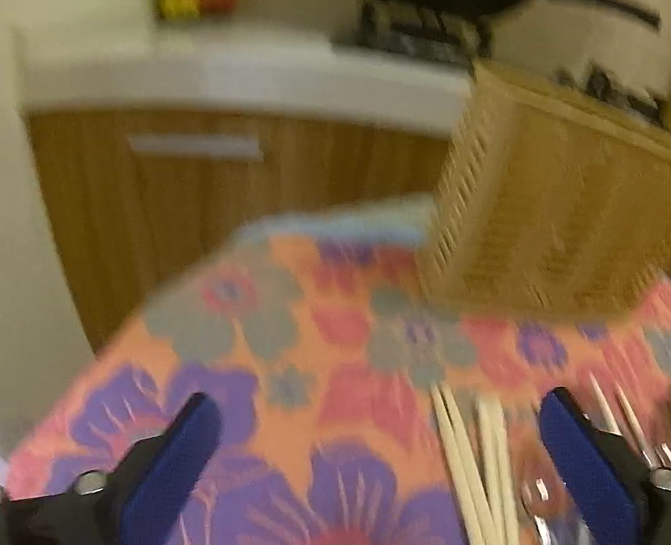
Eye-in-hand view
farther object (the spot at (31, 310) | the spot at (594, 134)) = spot at (31, 310)
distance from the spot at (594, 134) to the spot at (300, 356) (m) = 0.194
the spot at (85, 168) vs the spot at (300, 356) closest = spot at (300, 356)
